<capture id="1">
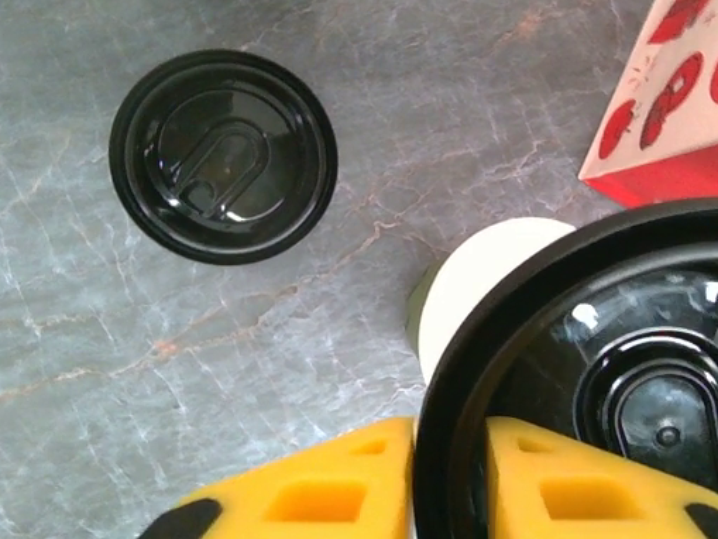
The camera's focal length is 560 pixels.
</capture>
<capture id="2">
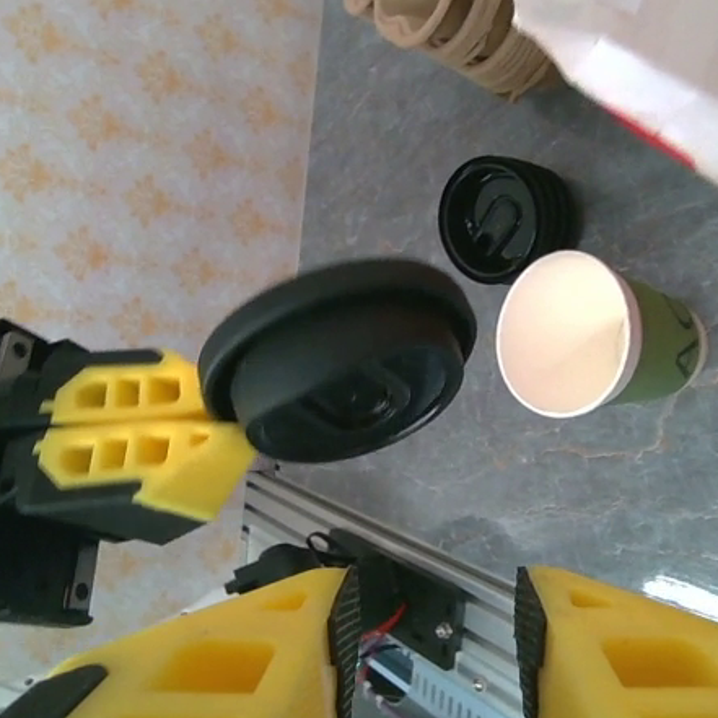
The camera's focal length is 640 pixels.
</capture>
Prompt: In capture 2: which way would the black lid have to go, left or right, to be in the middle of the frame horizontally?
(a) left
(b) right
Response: a

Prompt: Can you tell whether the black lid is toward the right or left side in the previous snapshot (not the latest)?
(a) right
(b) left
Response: b

